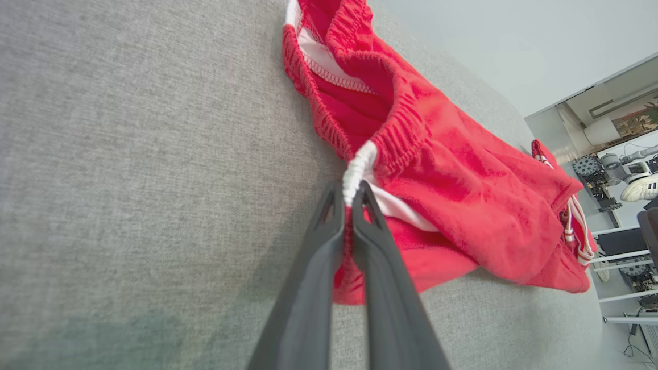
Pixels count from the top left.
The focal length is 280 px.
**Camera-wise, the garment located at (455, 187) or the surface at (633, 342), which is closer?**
garment located at (455, 187)

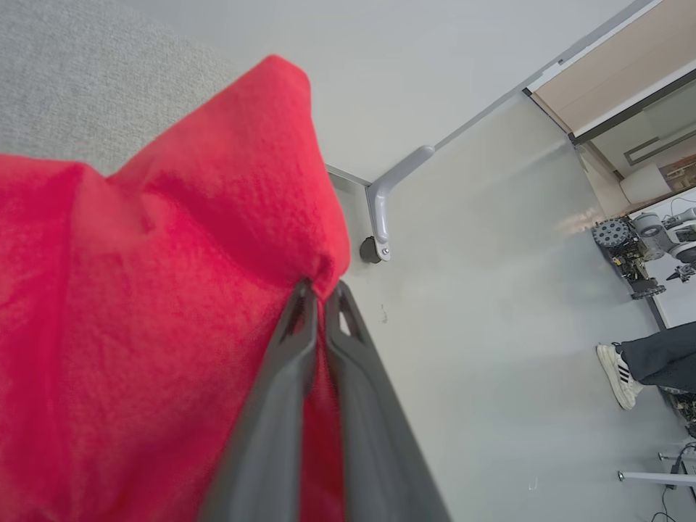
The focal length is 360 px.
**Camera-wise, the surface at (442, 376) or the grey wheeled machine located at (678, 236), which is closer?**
surface at (442, 376)

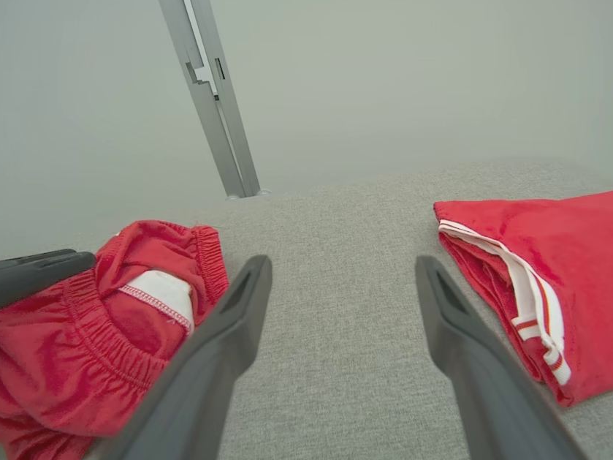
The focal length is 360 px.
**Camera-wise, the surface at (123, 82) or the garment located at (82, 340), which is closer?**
garment located at (82, 340)

